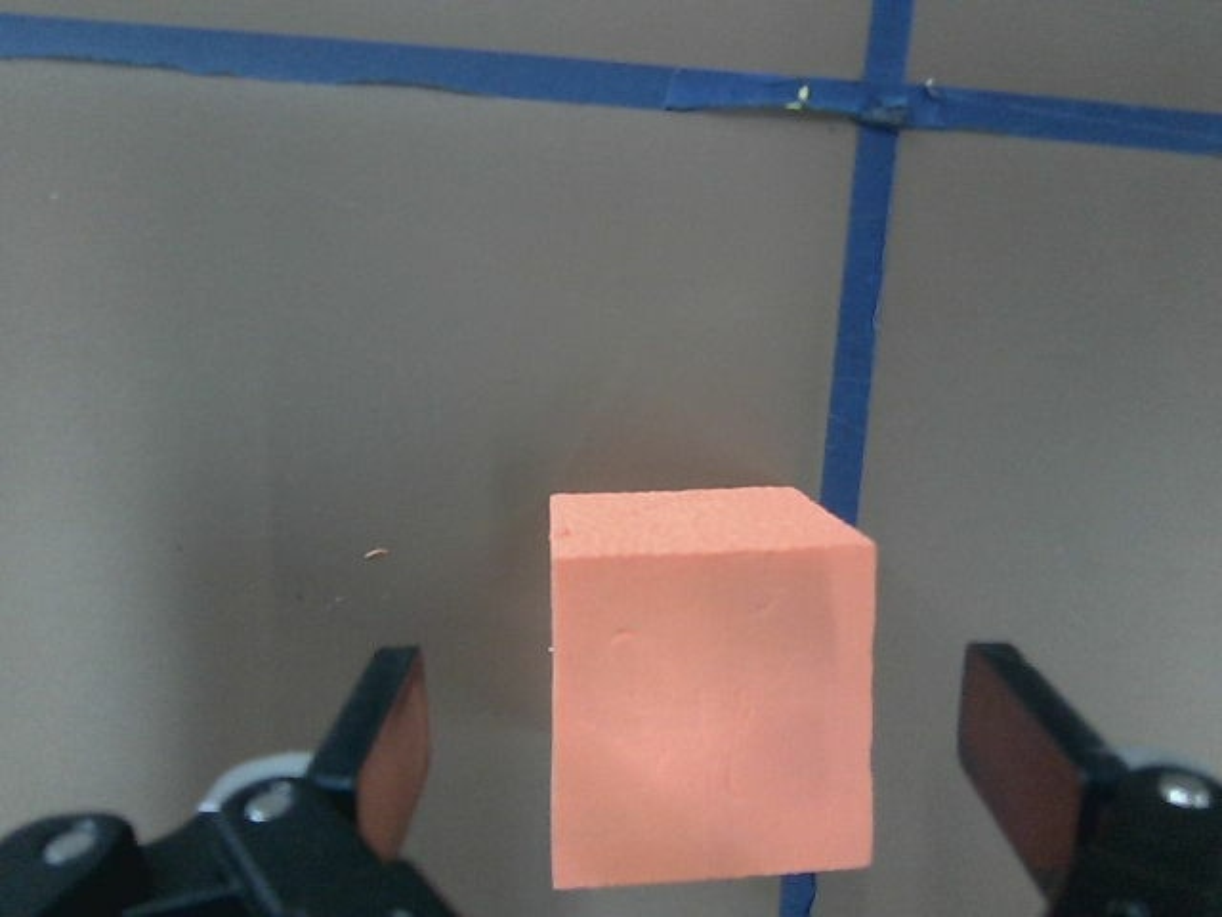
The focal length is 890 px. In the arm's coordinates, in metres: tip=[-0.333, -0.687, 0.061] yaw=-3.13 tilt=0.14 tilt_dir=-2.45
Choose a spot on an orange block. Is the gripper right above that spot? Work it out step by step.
Orange block: at (711, 690)
Where the gripper would land: (690, 672)
Gap right in the image ≈ 0.003 m
Gap up in the image ≈ -0.003 m
Image right, in the arm's axes = (cos(yaw), sin(yaw)) = (cos(-3.13), sin(-3.13)) = (-1.000, -0.012)
Image up, in the arm's axes = (-sin(yaw), cos(yaw)) = (0.012, -1.000)
Move = gap right × image right + gap up × image up = 0.003 × (-1.000, -0.012) + (-0.003) × (0.012, -1.000) = (-0.003, 0.003) m
Goal = tip + move = (-0.333, -0.687) + (-0.003, 0.003) = (-0.336, -0.684) m
Length of the move = √((-0.003)² + 0.003²) = 0.004 m
Lined up (within 0.02 m)? 0.004 < 0.02, so yes
